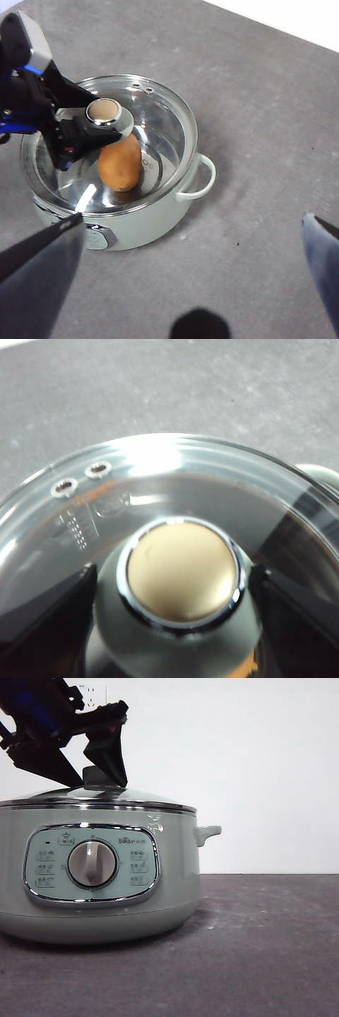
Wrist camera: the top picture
Is it a move to the right to line the TCP up with the pot near [166, 216]? Reply YES or NO.
NO
What's the spacing between the jaw tips and the lid near [166, 120] (cm)? Number only.
40.0
Forward gap along the gripper's pointing direction between gripper tips and the pot near [166, 216] (cm)? Number only.
29.5
right shift needed to reach the orange-brown potato near [121, 163]? Reply YES or NO.
NO
